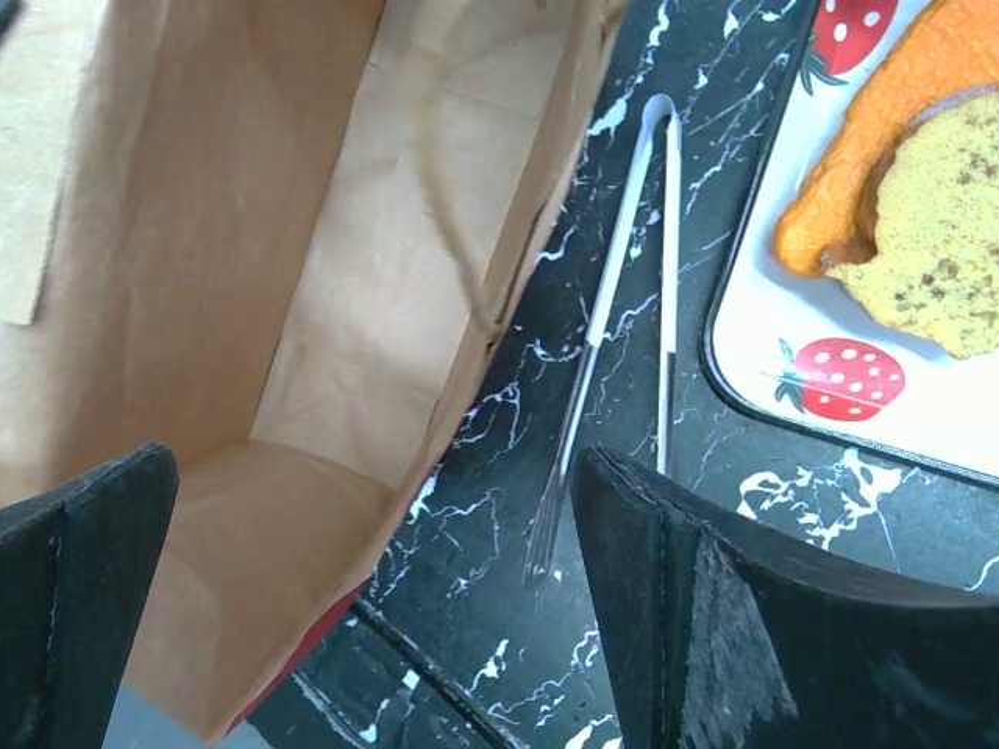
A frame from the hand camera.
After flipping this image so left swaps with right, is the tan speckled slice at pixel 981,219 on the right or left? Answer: left
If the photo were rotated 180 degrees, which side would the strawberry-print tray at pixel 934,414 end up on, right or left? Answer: left
